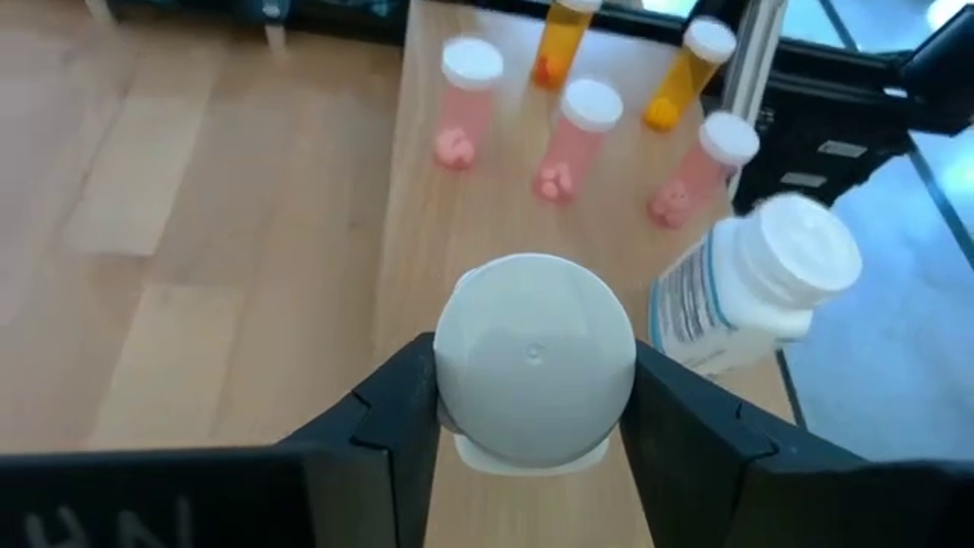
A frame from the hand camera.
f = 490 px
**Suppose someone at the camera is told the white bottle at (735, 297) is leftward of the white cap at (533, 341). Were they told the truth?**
No

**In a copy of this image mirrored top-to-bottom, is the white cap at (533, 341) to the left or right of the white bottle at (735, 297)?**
Left

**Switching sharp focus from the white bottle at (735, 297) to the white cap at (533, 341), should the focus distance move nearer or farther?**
Nearer

